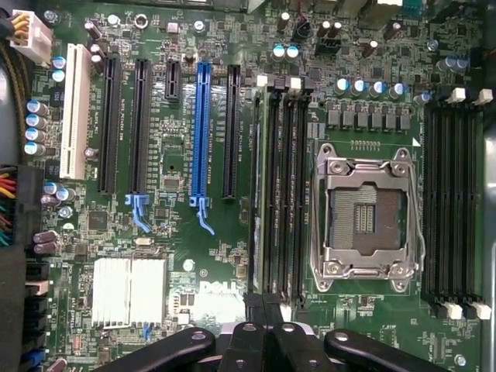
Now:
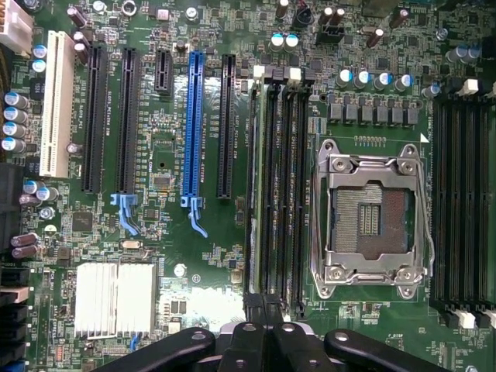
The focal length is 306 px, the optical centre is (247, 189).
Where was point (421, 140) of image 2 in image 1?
[414, 144]
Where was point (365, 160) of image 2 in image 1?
[361, 163]
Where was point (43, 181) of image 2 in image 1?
[62, 183]
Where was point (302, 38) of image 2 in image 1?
[302, 49]
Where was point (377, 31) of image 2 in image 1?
[372, 42]
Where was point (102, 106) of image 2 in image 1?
[116, 113]
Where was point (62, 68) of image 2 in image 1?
[80, 78]
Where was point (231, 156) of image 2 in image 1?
[236, 159]
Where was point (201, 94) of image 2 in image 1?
[208, 101]
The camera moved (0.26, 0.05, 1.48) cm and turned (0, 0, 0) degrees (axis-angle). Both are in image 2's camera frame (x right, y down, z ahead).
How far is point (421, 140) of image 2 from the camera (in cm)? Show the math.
Match in image 1: (414, 144)
Lens distortion: small
With the camera's turn undone = (414, 144) rotated by (0, 0, 0) degrees = (414, 144)
Disparity in x = 414 - 421 = -7 px, too small to triangulate
Depth ≈ 20.7 cm
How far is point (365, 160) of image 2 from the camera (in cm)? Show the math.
Match in image 1: (361, 163)
Lens distortion: small
With the camera's turn undone = (361, 163) rotated by (0, 0, 0) degrees = (361, 163)
Disparity in x = 361 - 365 = -4 px, too small to triangulate
Depth ≈ 19.9 cm
